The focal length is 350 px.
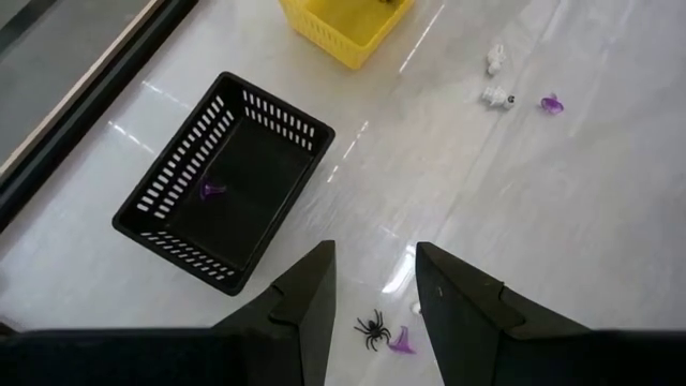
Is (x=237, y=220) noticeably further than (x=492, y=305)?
Yes

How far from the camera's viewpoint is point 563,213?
1.144ft

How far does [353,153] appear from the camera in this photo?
0.345 metres

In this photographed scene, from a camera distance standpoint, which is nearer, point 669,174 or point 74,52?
point 669,174

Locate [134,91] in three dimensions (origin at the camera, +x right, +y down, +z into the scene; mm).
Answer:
(-210, -104, 342)

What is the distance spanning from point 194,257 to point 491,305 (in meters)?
0.263

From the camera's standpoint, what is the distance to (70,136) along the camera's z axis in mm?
319

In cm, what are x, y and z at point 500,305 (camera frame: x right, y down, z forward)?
(2.9, 2.1, 6.6)

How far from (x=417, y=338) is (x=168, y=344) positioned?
12.07 inches

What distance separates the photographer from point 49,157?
0.312 m

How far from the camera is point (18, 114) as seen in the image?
117.4cm

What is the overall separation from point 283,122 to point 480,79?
0.221 m

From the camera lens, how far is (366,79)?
365 mm

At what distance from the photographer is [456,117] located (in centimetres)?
36.3

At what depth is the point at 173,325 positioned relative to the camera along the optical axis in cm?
29.6

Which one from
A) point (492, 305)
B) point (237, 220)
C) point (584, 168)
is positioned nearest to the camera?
point (492, 305)

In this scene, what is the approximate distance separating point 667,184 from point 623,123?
78mm

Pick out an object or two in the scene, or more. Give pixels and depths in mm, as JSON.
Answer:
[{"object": "black spider", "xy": [374, 326], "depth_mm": 308}, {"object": "black basket", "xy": [173, 182], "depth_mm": 294}, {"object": "purple trinket", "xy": [404, 342], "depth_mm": 307}]
